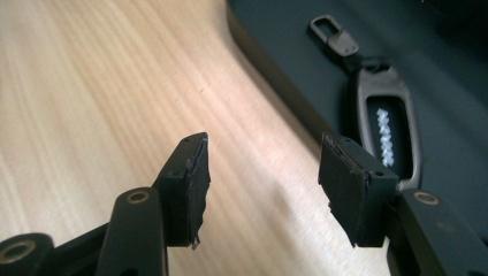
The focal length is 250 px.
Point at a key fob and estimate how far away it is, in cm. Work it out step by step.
Position in the image: (383, 129)
Opposite edges: (349, 133), (415, 124)
Apparent size = √((415 - 349)² + (133 - 124)²) = 67 px
Physical size ≈ 3.9 cm
Distance from the camera = focal length · physical size / apparent size = 250 · 3.9 / 67 = 14.6 cm
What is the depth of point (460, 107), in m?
0.17
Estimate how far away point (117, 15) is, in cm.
20.4
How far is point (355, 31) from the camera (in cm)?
19.7
